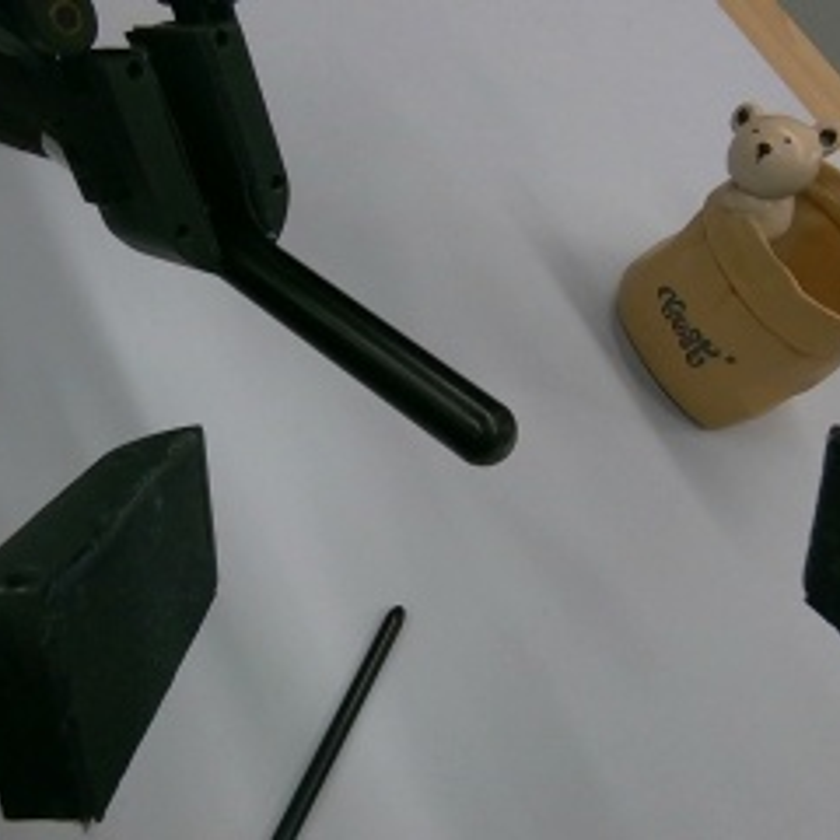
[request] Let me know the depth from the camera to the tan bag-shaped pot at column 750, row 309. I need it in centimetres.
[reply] Around 25.1 centimetres.
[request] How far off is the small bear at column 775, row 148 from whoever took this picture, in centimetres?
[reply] Around 23.0 centimetres.
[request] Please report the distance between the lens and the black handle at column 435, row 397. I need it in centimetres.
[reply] Around 13.1 centimetres.
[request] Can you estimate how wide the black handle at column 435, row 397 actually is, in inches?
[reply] Around 0.4 inches.
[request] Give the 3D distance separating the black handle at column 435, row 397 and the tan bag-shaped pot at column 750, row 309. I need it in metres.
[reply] Around 0.162 metres.
